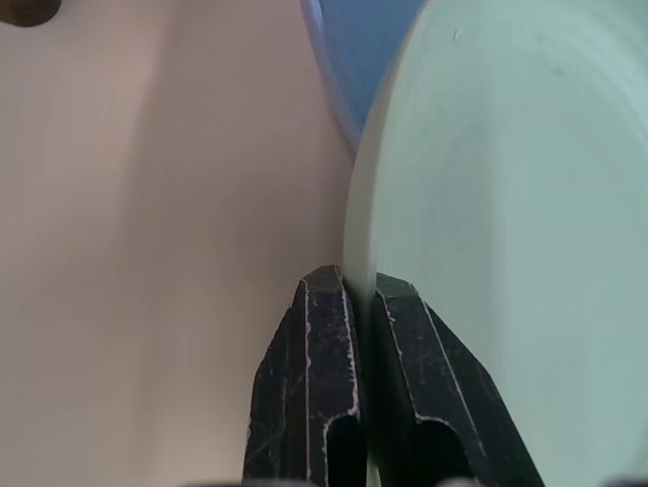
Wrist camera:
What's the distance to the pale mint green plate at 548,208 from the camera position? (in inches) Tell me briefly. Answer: The camera is separated from the pale mint green plate at 548,208 by 5.7 in.
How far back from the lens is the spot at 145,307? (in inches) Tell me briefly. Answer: The z-distance from the camera to the spot at 145,307 is 5.2 in.
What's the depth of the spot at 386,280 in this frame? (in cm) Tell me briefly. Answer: The camera is separated from the spot at 386,280 by 8.4 cm.
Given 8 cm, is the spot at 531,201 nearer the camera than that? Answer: no
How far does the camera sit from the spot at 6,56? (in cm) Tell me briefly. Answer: The range from the camera to the spot at 6,56 is 13.3 cm.
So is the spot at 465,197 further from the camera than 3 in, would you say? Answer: yes
